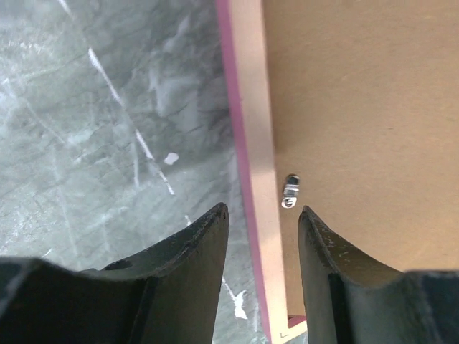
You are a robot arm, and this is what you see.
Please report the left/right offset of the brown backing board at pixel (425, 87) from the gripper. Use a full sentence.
I need to move sideways to line up with the brown backing board, and the move is 102 mm to the right.
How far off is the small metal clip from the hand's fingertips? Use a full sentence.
Right now, the small metal clip is 48 mm from the gripper tips.
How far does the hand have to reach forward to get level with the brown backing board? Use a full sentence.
Ignoring sideways offset, the brown backing board is ahead of the fingertips along the tool axis by 90 mm.
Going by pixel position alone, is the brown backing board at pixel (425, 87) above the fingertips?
Yes.
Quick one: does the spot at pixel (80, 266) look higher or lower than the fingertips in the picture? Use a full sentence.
In the picture, the spot at pixel (80, 266) appears lower than the fingertips.
